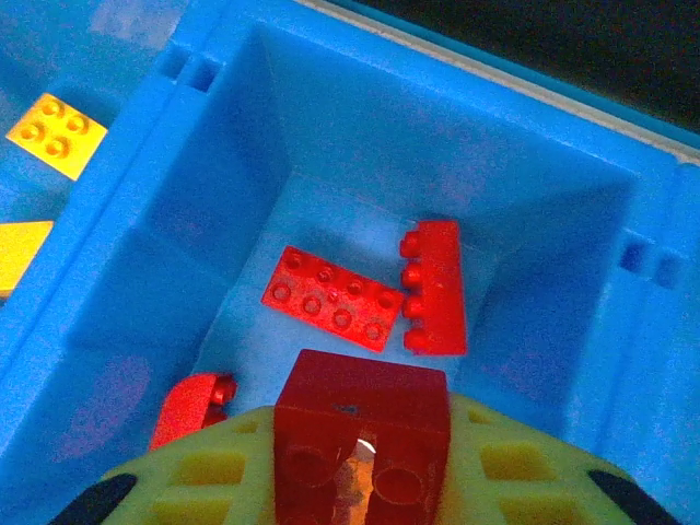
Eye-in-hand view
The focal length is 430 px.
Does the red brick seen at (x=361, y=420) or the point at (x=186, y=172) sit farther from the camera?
The point at (x=186, y=172).
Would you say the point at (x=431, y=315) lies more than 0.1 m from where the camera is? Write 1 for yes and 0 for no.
1
